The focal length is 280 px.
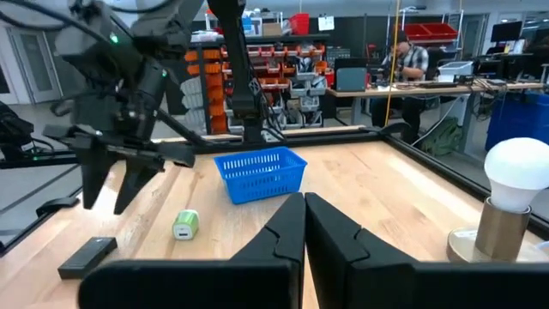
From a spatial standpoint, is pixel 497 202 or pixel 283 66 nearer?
pixel 497 202

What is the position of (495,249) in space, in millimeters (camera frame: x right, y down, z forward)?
(245, 104, 308)

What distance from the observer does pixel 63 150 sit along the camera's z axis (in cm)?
75.6

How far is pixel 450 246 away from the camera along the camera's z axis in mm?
337

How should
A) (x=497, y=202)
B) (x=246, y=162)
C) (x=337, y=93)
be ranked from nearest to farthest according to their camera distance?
(x=497, y=202)
(x=246, y=162)
(x=337, y=93)

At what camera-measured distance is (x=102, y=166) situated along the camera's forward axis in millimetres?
361

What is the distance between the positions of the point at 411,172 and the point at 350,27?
3571 mm

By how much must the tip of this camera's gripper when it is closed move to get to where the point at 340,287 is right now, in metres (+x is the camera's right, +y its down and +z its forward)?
(0.004, 0.012, -0.046)

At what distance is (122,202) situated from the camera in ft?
1.124

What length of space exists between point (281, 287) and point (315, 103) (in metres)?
2.258

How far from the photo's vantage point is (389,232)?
391mm

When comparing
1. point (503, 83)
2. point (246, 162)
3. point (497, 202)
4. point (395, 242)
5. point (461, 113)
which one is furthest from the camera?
point (461, 113)

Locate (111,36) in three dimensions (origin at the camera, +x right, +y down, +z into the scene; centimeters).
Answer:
(-18.4, -13.3, 30.8)

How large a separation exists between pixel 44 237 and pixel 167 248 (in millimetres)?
205

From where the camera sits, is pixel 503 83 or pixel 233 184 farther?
pixel 503 83

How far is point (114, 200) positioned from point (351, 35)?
3.763 m

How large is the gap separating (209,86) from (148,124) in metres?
2.246

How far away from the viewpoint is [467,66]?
95.23 inches

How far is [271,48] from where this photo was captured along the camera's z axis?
2163mm

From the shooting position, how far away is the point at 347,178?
21.97 inches

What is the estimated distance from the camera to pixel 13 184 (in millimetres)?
2682

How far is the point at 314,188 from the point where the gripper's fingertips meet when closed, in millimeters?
426

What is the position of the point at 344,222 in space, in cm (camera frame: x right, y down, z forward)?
(1.9, 1.8, 7.7)

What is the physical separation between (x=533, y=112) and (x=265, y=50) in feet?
7.520

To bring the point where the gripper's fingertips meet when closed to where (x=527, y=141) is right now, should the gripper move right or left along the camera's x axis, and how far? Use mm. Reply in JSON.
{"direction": "right", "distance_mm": 242}

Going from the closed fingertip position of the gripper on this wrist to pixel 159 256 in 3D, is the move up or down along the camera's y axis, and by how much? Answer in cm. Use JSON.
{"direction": "down", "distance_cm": 11.3}
